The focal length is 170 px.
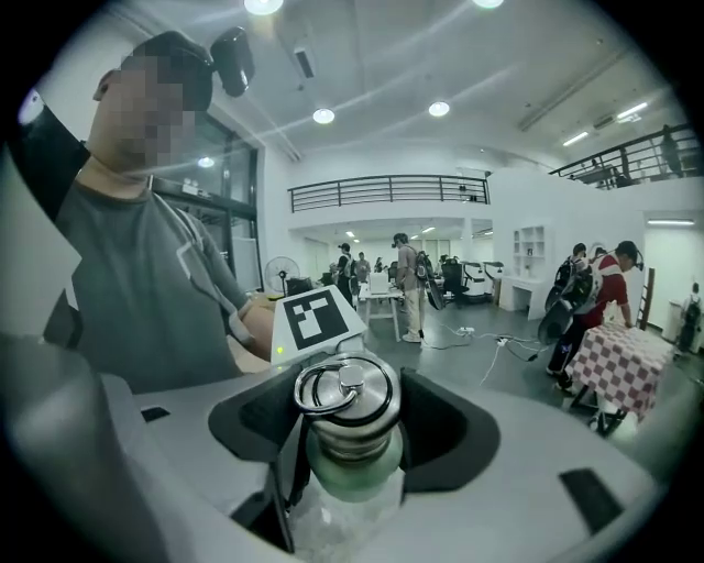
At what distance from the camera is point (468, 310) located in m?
3.65

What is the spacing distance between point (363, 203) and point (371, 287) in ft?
12.28

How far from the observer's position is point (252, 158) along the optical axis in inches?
169.36

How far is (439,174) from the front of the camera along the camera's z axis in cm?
465.6

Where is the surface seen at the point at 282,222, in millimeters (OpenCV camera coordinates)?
(-2346, -2178, 5277)

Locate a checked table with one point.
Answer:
[627,370]

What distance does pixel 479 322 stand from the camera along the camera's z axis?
289.8cm

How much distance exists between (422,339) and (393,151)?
596.7cm

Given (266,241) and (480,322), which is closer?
(480,322)

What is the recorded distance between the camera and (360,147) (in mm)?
4842

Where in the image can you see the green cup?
(353, 470)

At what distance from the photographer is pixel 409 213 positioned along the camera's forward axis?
15.987ft

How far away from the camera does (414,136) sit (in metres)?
4.46

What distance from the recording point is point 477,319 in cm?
306.2

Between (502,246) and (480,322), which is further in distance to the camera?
(502,246)

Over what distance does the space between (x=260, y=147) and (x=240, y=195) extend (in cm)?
179.4

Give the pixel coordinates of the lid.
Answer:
(345, 401)

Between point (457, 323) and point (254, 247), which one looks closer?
point (457, 323)

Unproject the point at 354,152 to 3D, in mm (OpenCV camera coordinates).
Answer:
(147, -4670, 4890)

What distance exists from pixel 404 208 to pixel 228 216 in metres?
5.26
